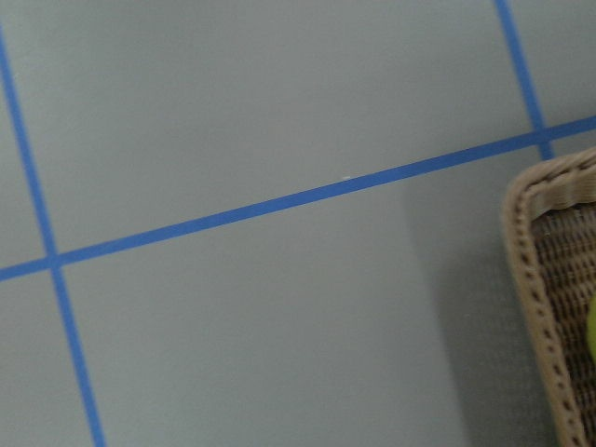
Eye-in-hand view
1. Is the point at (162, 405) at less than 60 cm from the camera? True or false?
True.
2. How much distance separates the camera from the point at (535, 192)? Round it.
Maybe 27 cm.
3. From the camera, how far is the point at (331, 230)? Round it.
The point at (331, 230) sits about 34 cm away.
